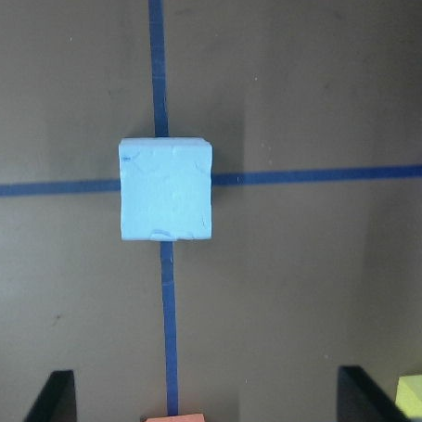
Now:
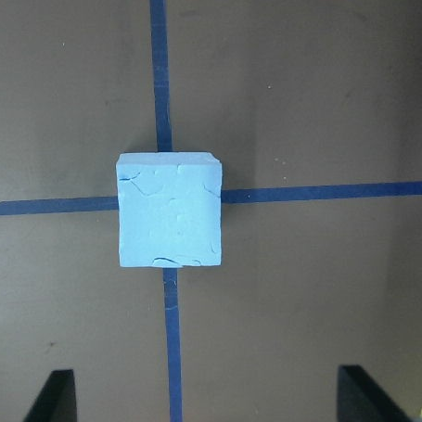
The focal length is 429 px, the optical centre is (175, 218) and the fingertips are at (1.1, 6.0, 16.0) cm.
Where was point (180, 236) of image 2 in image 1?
[175, 212]
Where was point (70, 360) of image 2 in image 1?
[75, 332]
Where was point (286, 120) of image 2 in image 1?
[271, 109]
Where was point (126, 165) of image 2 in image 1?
[127, 146]
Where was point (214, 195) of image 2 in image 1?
[205, 173]
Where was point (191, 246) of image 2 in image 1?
[185, 220]
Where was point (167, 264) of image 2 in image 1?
[163, 238]
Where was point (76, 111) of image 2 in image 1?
[82, 101]
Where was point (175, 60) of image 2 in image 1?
[171, 54]
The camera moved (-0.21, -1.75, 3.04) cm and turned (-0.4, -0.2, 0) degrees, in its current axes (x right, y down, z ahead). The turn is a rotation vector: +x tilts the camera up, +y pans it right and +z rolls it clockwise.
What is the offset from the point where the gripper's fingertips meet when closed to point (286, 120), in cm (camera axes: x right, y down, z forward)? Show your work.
Same point in image 1: (271, 109)
Lens distortion: small
With the camera's turn undone = (271, 109) rotated by (0.4, 0.2, 0) degrees = (273, 106)
Shift in y = 106 - 120 = -14 px
Pixels from centre = 106 - 218 = -112 px
Depth = (focal length × move down - pixels from centre × move ahead) / shift = (429 × (-1.75) - (-112) × 3.04) / (-14) = (-750.75 - (-340.48)) / (-14) = -410.27 / (-14) = 29.3 cm
Right of the camera = (x - centre x) × depth / focal length = (286 - 175) × 29.3 / 429 = 7.6 cm
Down from the camera = (y - centre y) × depth / focal length = (120 - 218) × 29.3 / 429 = -6.7 cm
Offset = (right, down, depth) - fingertips = (7.6, -6.7, 29.3) - (1.1, 6.0, 16.0) = (6.5, -12.7, 13.3) cm
Between the fingers? no
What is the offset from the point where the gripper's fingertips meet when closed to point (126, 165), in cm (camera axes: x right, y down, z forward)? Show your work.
Same point in image 1: (127, 146)
Lens distortion: small
With the camera's turn undone = (127, 146) rotated by (0.4, 0.2, 0) degrees = (128, 143)
Shift in y = 143 - 165 = -22 px
Pixels from centre = 143 - 218 = -75 px
Depth = (focal length × move down - pixels from centre × move ahead) / shift = (429 × (-1.75) - (-75) × 3.04) / (-22) = (-750.75 - (-228)) / (-22) = -522.75 / (-22) = 23.8 cm
Right of the camera = (x - centre x) × depth / focal length = (126 - 175) × 23.8 / 429 = -2.7 cm
Down from the camera = (y - centre y) × depth / focal length = (165 - 218) × 23.8 / 429 = -2.9 cm
Offset = (right, down, depth) - fingertips = (-2.7, -2.9, 23.8) - (1.1, 6.0, 16.0) = (-3.8, -8.9, 7.8) cm
Between the fingers? no
